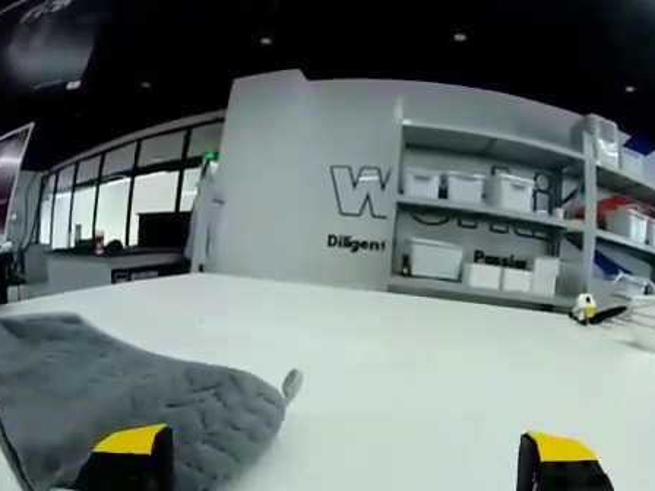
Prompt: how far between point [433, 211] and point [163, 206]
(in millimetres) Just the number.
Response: 3435

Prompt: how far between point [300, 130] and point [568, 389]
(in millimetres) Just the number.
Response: 2840

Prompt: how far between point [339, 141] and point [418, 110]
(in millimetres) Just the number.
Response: 792

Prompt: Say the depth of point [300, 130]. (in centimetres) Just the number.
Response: 275.6

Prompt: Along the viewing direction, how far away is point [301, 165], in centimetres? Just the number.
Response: 279.0

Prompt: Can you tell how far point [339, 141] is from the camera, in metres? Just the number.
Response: 2.751

